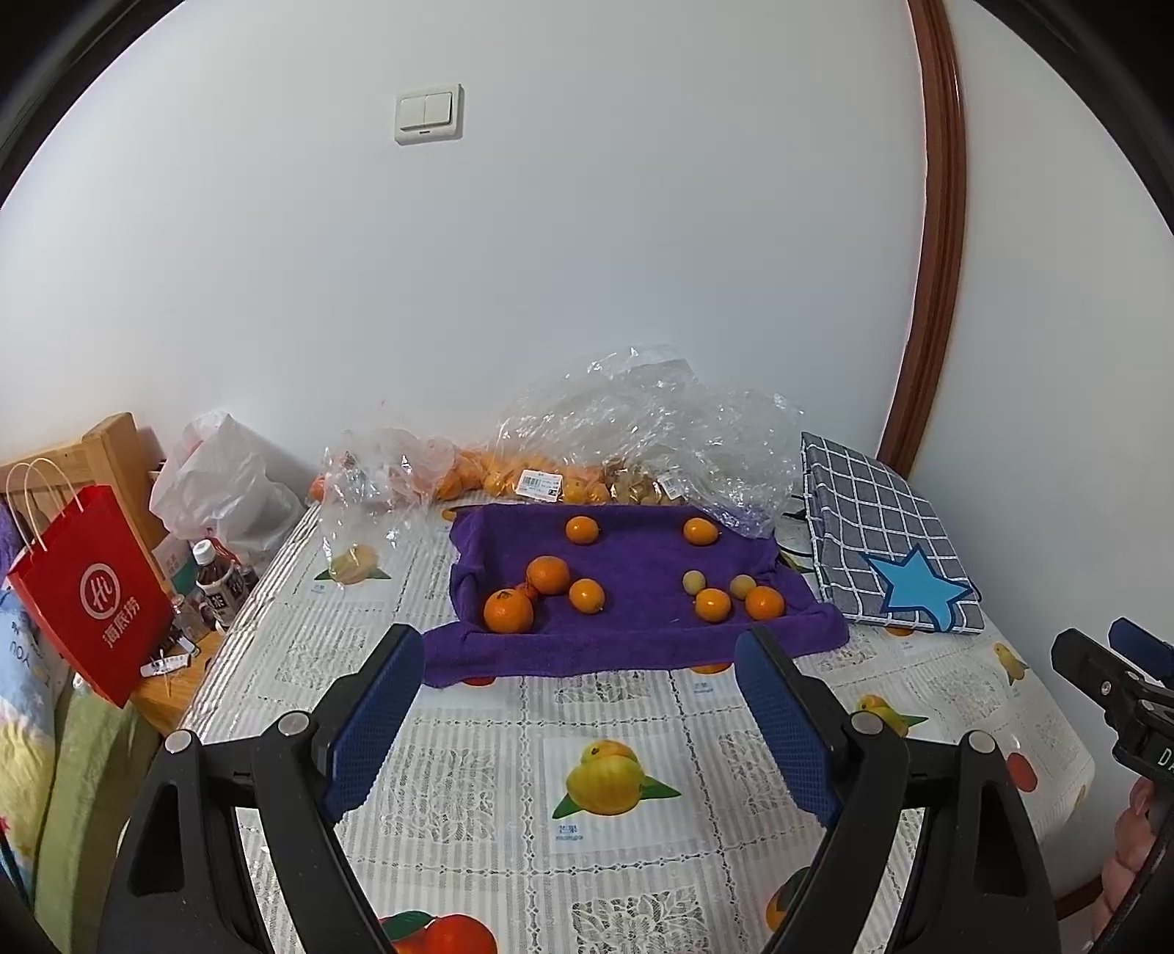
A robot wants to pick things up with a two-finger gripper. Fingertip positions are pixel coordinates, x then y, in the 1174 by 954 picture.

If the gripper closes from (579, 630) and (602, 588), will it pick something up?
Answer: Yes

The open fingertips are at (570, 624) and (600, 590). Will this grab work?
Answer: Yes

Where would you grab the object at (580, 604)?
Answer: [[559, 613], [613, 605]]

